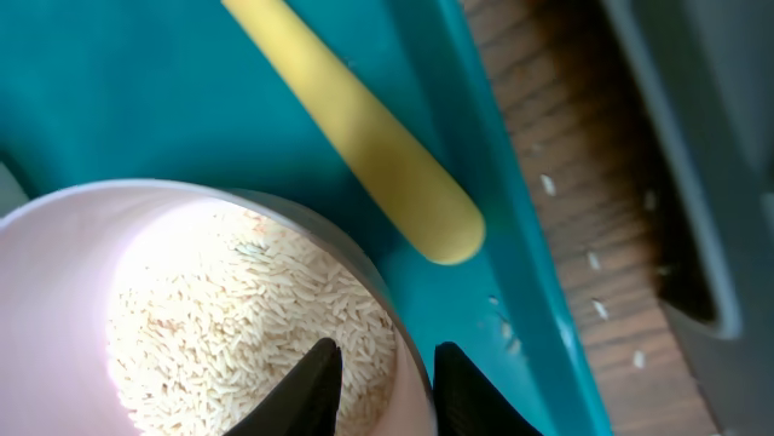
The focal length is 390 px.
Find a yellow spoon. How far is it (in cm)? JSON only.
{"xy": [363, 133], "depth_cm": 10.8}
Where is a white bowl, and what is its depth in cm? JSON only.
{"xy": [73, 230], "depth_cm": 10.3}
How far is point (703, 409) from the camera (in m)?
0.134
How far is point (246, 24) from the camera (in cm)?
10.1
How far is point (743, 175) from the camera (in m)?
0.066
